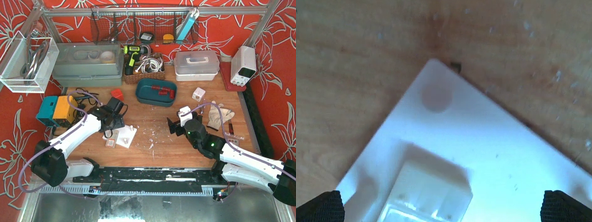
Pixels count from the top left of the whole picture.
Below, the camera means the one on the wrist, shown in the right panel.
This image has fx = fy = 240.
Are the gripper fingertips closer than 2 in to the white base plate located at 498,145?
No.
